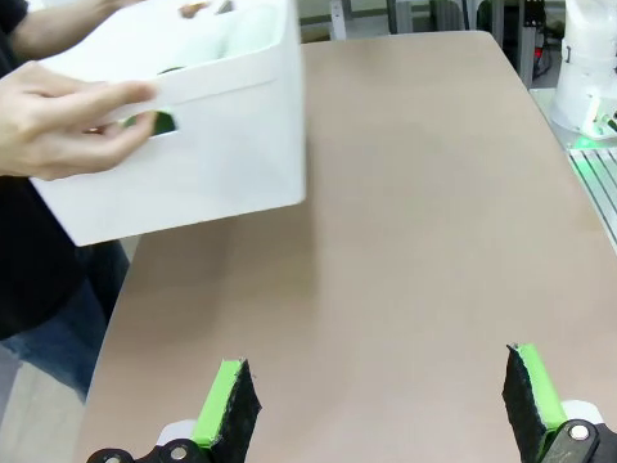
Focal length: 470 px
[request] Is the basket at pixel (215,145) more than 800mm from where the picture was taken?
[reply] No.
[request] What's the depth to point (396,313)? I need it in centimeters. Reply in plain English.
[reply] The camera sees point (396,313) at a depth of 47cm.
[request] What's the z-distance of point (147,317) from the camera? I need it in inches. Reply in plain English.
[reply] The camera is separated from point (147,317) by 21in.
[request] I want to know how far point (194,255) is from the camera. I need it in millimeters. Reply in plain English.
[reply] The camera sees point (194,255) at a depth of 585mm.
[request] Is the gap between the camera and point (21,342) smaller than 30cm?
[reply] No.
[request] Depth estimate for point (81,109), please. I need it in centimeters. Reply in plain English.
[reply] Relative to the camera, point (81,109) sits at a depth of 28cm.
